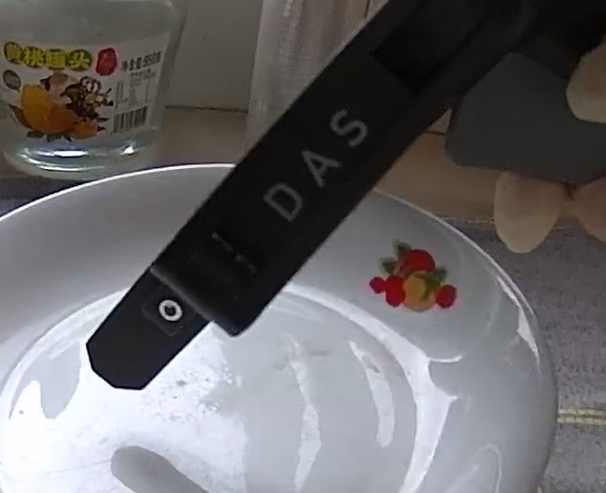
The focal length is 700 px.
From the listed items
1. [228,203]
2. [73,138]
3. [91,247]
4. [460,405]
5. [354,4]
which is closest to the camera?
[228,203]

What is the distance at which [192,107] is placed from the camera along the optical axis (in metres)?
0.468

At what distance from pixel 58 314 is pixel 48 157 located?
0.200 m

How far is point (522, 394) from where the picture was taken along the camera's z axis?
14.4cm

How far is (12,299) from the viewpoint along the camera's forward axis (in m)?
0.173

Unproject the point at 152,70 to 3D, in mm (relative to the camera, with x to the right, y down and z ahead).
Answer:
(-75, -94, 352)

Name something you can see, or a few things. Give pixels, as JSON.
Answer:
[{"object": "glass jar", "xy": [77, 47]}]

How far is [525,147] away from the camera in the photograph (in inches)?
6.51

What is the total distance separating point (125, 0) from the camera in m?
0.327

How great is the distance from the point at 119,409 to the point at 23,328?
0.035 m

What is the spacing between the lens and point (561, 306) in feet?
1.128

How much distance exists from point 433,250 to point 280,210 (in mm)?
85

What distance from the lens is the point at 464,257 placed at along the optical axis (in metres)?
0.178

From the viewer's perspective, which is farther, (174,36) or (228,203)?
(174,36)

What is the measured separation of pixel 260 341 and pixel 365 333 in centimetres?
2.8

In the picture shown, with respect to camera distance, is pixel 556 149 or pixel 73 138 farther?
pixel 73 138

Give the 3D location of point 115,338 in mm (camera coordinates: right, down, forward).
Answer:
(-42, 20, 153)

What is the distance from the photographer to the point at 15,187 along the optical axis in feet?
1.107
